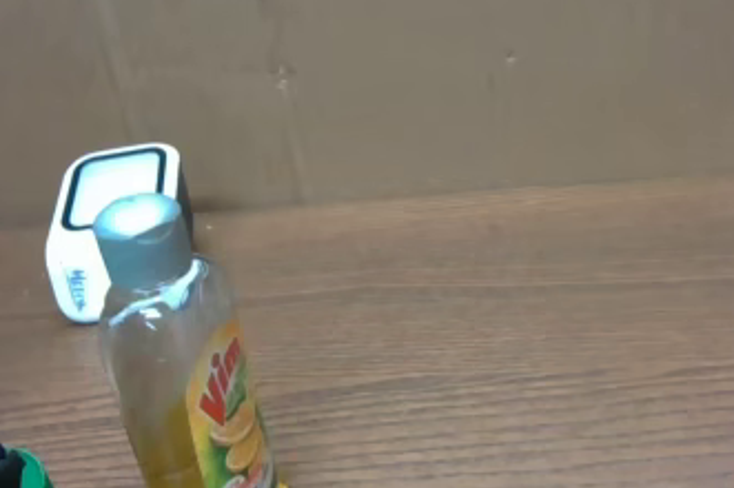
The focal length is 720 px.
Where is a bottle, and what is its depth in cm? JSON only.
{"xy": [174, 356], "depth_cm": 26.1}
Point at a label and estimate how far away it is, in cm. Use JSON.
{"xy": [229, 424], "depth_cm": 27.9}
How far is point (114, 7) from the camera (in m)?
0.60
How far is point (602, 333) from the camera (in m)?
0.42
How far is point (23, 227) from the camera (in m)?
0.69
